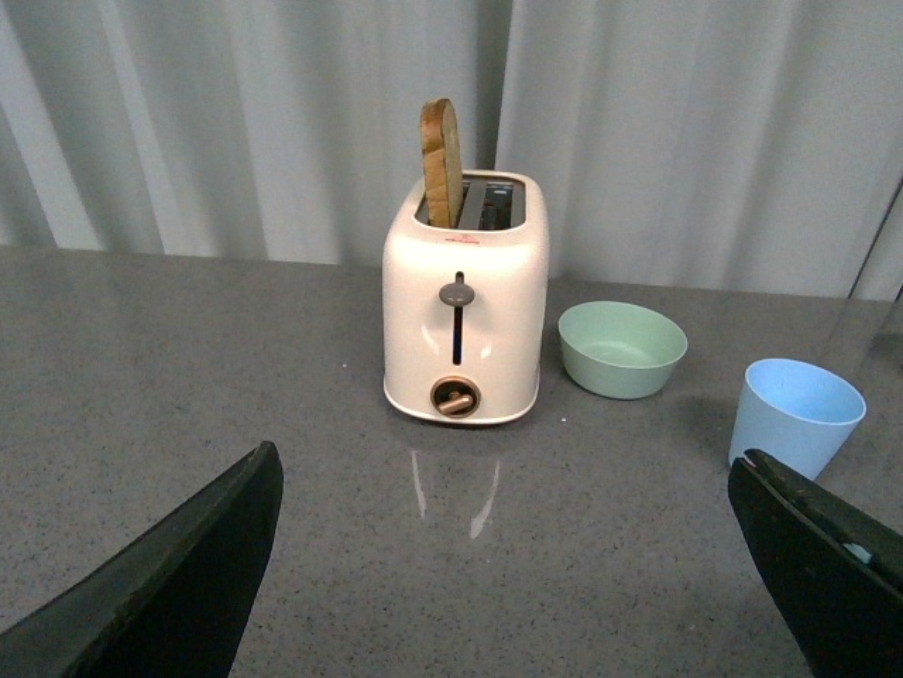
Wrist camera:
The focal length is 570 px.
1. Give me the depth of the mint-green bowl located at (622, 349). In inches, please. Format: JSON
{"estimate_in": 23.1}
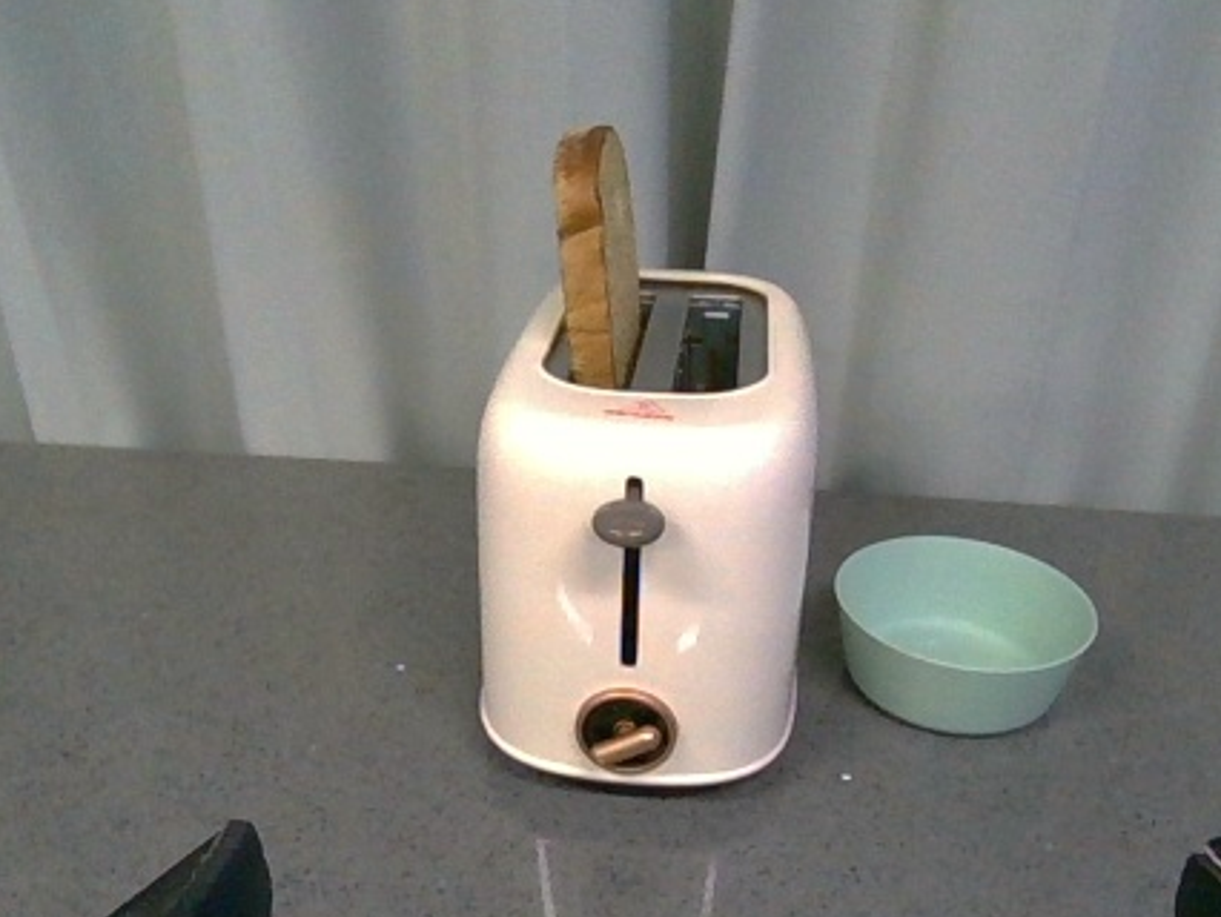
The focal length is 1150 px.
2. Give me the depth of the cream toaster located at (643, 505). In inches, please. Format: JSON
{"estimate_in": 15.0}
